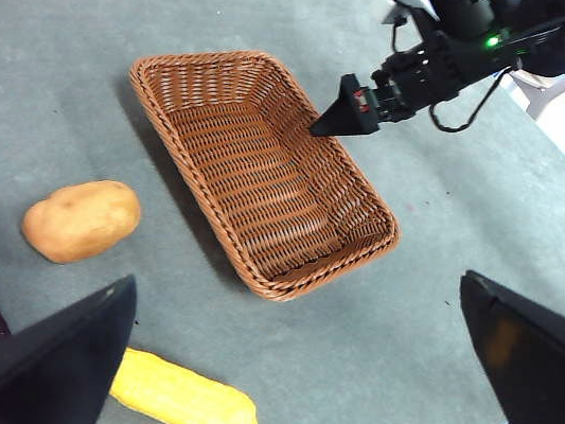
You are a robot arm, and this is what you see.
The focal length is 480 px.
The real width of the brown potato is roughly 6 cm.
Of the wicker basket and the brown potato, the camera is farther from the wicker basket.
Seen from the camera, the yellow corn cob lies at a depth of 34 cm.
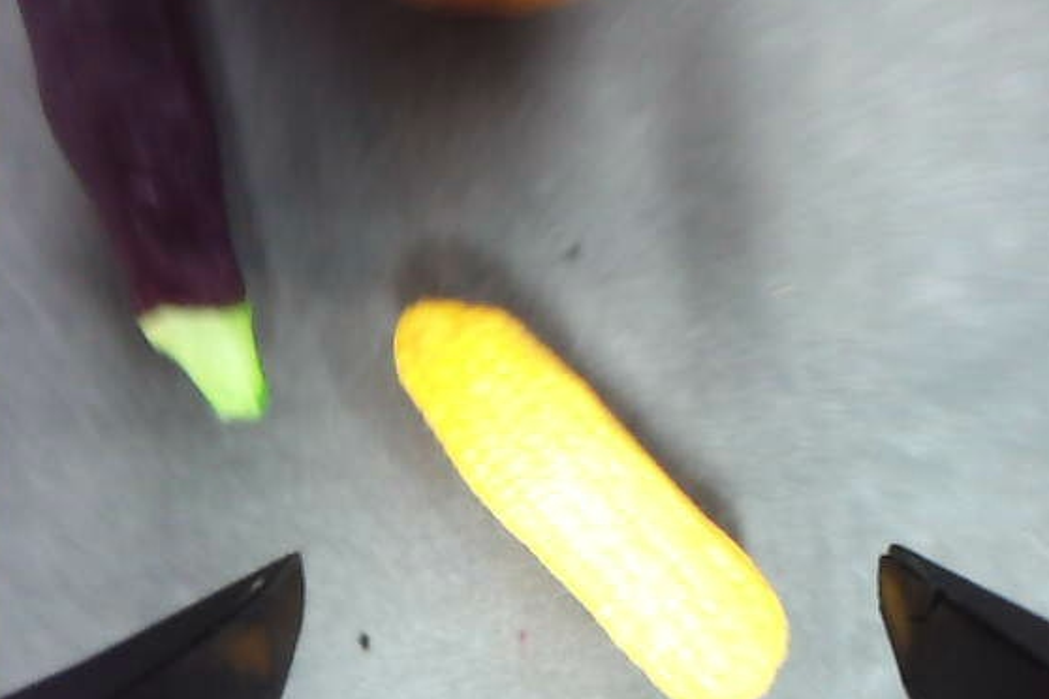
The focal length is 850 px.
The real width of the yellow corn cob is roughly 4 cm.
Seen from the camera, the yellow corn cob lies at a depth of 21 cm.
